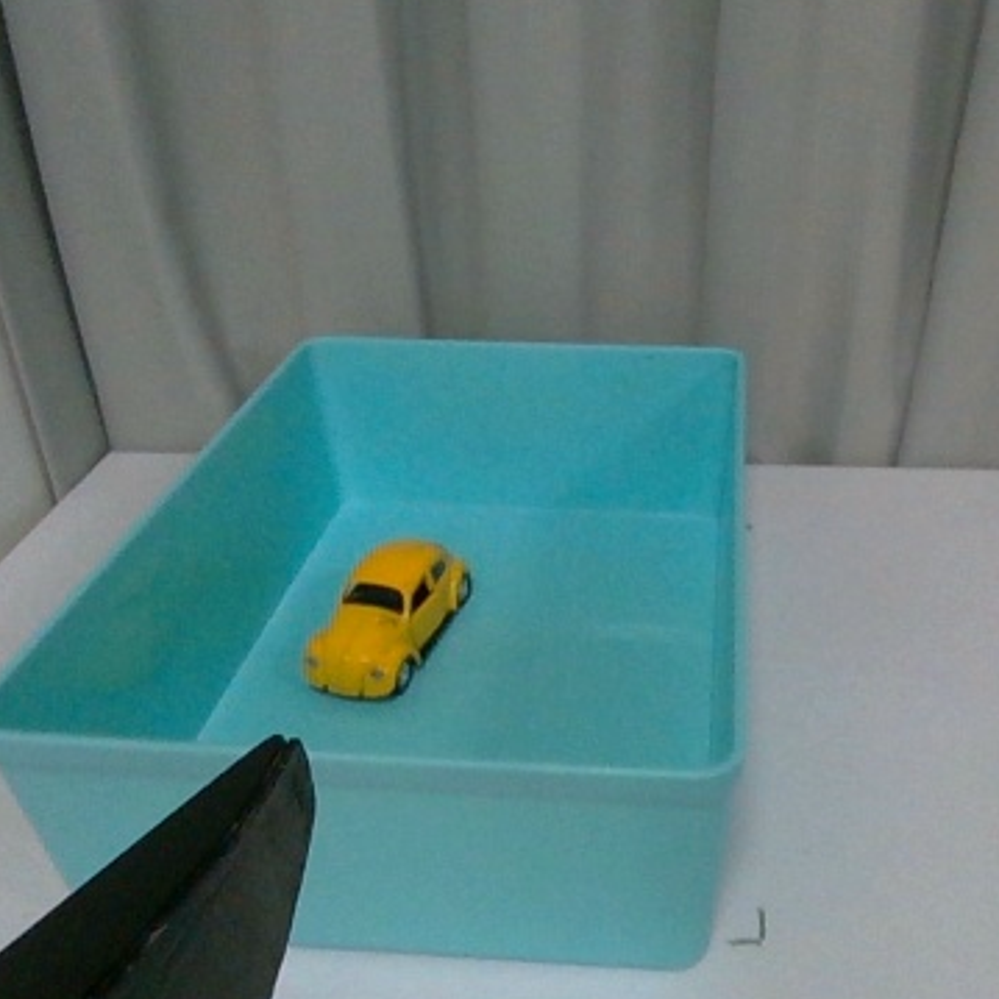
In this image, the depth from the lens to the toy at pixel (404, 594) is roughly 19.5 inches.
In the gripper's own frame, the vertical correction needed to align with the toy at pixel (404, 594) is 8.3 inches down.
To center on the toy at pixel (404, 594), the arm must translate left.
